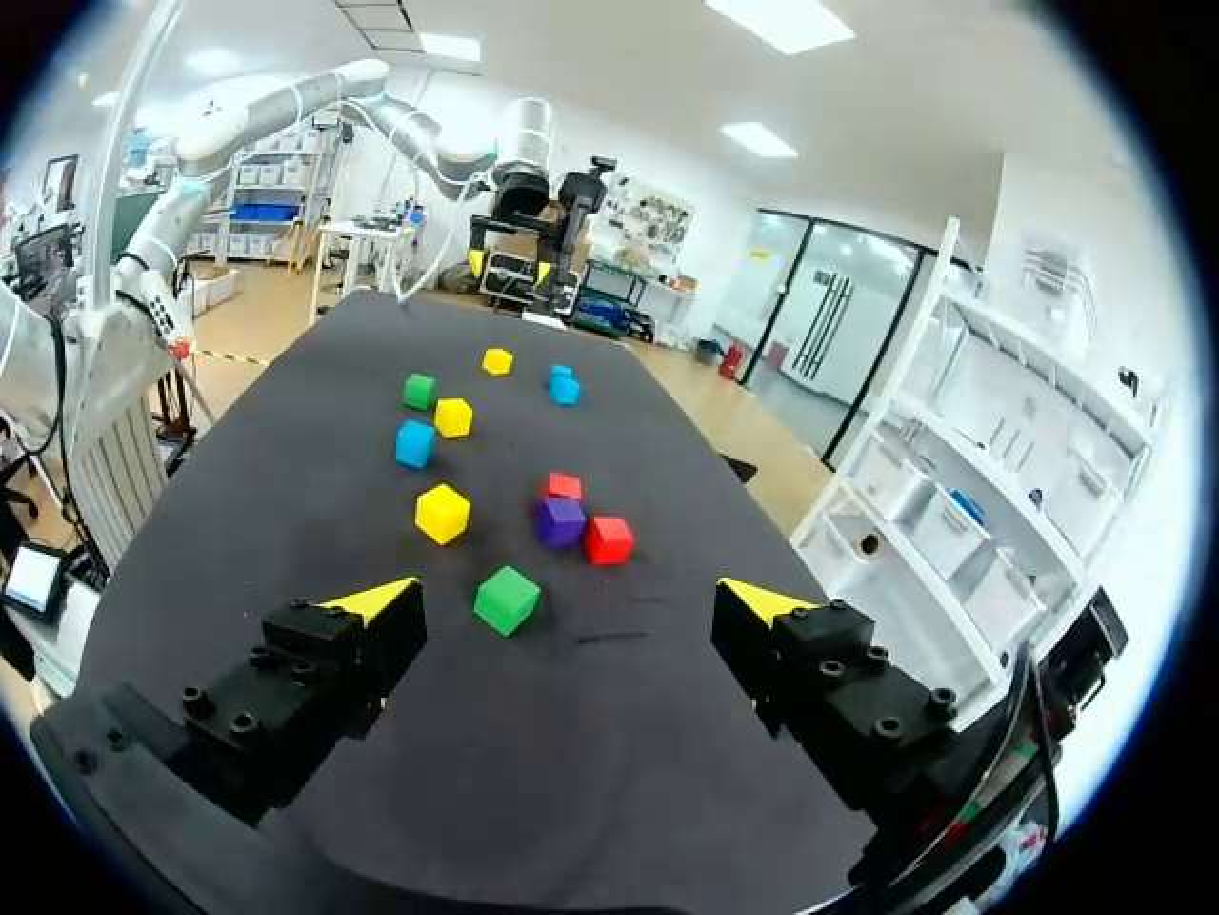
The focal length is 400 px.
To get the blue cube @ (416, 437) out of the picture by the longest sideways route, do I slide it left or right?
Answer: right
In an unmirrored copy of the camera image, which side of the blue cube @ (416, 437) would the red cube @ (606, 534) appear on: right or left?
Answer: right
